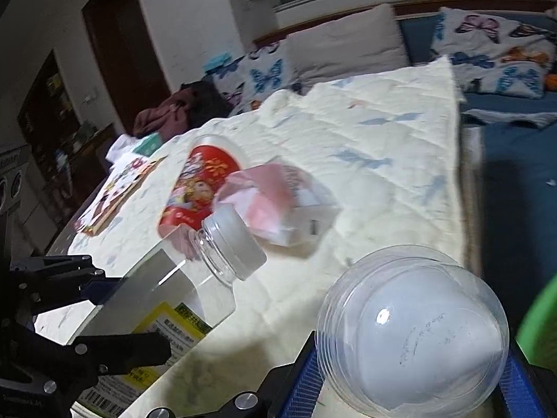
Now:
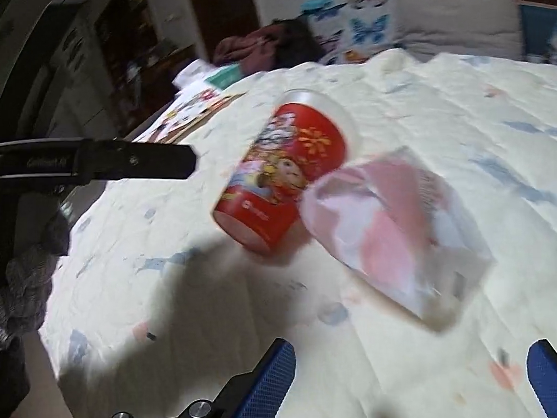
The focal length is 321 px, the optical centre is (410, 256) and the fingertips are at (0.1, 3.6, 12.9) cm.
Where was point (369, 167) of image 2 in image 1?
[249, 170]
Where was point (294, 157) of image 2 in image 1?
[204, 179]
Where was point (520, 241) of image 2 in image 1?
[361, 193]
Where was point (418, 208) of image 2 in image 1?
[284, 188]
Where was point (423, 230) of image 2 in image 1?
[288, 201]
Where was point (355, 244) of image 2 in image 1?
[244, 216]
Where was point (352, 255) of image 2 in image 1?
[243, 222]
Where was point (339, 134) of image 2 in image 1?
[233, 160]
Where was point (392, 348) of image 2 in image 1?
[277, 276]
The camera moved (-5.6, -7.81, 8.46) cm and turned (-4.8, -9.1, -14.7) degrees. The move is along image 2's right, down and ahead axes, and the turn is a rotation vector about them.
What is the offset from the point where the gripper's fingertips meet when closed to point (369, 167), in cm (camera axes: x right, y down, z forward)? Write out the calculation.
Match in image 1: (249, 170)
Lens distortion: too large to triangulate
Depth ~ 19.2 cm
Right of the camera ~ -2.5 cm
Down from the camera ~ -5.5 cm
Offset = (right, down, depth) - fingertips = (-2.5, -5.5, 19.2) - (0.1, 3.6, 12.9) = (-2.6, -9.1, 6.3) cm
Between the fingers? no
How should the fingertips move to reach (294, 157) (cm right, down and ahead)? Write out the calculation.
Match in image 1: (204, 179)
Lens distortion: too large to triangulate
Depth ~ 20.7 cm
Right of the camera ~ -8.2 cm
Down from the camera ~ -6.9 cm
Offset = (right, down, depth) - fingertips = (-8.2, -6.9, 20.7) - (0.1, 3.6, 12.9) = (-8.3, -10.5, 7.8) cm
Between the fingers? no
